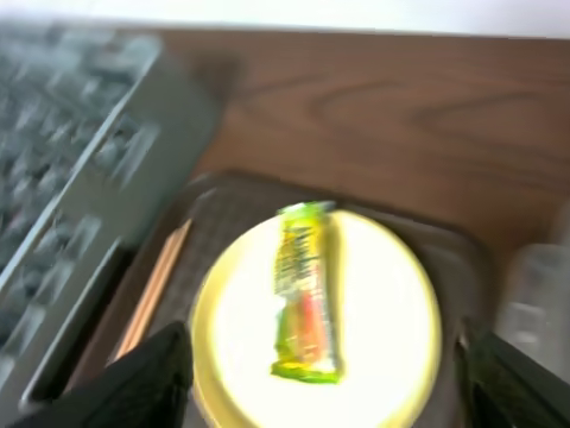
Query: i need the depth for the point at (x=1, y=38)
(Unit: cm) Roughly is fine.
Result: Roughly 48 cm.
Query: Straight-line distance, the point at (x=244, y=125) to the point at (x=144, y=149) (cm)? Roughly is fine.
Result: Approximately 11 cm.
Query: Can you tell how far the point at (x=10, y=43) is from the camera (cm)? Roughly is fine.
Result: Looks like 47 cm.
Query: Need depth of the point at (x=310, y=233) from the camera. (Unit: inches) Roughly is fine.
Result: The camera is 12 in from the point at (x=310, y=233).
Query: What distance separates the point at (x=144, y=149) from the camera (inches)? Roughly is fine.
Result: 14 in.
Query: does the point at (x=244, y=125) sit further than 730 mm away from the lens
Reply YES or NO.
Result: NO
